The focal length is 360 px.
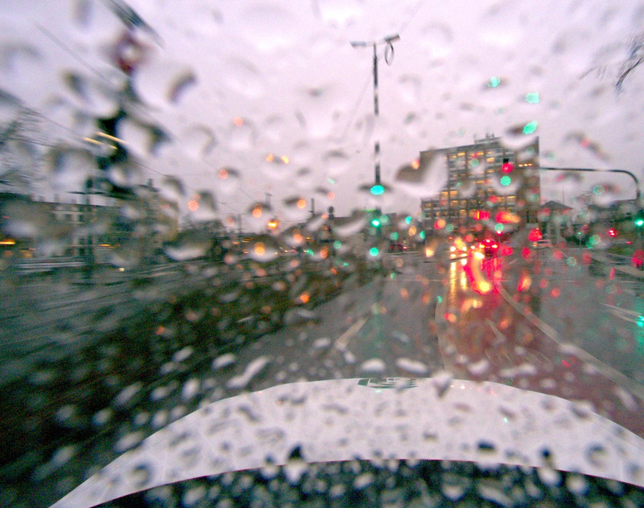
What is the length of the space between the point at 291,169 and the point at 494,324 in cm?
1990

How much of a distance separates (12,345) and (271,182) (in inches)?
849

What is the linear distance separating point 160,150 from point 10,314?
2.75m

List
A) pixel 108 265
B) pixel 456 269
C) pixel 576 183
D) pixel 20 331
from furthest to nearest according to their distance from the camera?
pixel 576 183
pixel 108 265
pixel 456 269
pixel 20 331

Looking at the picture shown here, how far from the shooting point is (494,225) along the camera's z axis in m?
61.3

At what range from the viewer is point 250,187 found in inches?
956

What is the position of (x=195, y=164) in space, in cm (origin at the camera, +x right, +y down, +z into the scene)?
(-176, -128, 549)

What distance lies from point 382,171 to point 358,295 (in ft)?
30.6

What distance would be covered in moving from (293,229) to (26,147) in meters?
19.8

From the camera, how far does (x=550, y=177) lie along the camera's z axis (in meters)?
48.6

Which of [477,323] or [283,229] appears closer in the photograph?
[477,323]

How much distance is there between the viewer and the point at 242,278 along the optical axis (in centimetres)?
927

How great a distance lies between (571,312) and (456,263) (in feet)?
65.9

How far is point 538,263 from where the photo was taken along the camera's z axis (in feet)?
196

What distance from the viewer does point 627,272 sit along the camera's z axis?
1538cm

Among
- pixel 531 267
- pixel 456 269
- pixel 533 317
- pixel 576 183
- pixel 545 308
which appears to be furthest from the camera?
pixel 531 267

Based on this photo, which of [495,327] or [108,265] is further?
[108,265]

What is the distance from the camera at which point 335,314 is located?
313 inches

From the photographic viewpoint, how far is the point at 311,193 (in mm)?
24618

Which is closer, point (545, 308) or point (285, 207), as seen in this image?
point (545, 308)

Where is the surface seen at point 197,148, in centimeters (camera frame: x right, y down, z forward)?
(-171, -149, 542)

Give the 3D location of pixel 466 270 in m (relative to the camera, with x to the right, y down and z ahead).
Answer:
(11.28, 1.29, 26.23)

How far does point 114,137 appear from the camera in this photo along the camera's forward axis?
5.26 meters
